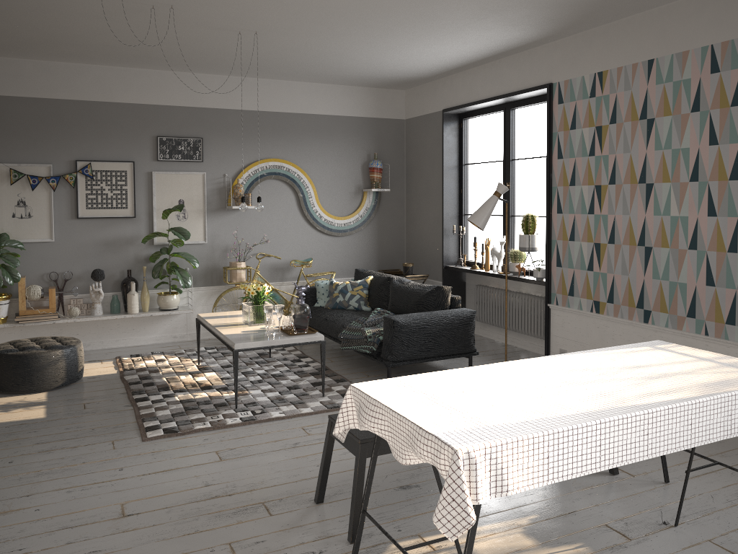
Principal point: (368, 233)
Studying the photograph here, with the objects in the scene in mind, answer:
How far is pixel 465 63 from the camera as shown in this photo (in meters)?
6.72

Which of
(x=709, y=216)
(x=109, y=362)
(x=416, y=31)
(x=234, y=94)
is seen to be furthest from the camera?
(x=234, y=94)

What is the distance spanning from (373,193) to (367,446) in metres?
5.39

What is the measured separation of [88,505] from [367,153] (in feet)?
18.3

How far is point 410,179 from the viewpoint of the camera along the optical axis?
823cm

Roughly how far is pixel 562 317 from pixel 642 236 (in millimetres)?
1158

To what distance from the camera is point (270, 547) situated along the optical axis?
2.86m

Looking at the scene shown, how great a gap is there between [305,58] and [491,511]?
468cm

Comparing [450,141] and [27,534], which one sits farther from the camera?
[450,141]

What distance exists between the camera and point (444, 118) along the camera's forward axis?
293 inches

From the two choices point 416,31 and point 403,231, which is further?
point 403,231

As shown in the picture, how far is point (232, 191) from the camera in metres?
7.33

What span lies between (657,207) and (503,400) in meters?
3.04

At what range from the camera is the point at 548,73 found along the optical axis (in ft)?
19.3

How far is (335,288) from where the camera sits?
6.87 meters

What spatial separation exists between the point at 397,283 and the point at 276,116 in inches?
103

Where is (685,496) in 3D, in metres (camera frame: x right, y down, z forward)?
(1.66, 1.38, 3.34)

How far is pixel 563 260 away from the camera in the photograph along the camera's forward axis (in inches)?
227

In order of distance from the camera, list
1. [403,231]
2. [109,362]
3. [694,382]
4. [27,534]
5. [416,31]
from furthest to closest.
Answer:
[403,231] > [109,362] > [416,31] > [27,534] > [694,382]

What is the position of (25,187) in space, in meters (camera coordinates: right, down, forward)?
(-3.46, -0.47, 6.43)

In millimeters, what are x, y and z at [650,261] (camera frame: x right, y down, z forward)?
(2169, 216, 4913)

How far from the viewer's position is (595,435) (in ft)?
7.26
